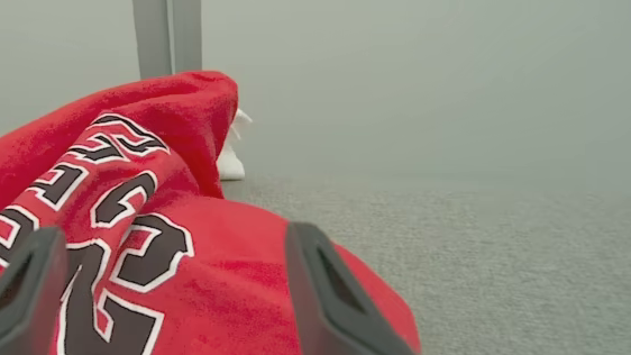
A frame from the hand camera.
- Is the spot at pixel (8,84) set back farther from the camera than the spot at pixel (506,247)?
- Yes
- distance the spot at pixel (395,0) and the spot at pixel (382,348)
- About 55.6 centimetres
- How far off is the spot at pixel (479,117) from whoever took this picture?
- About 66.1 centimetres
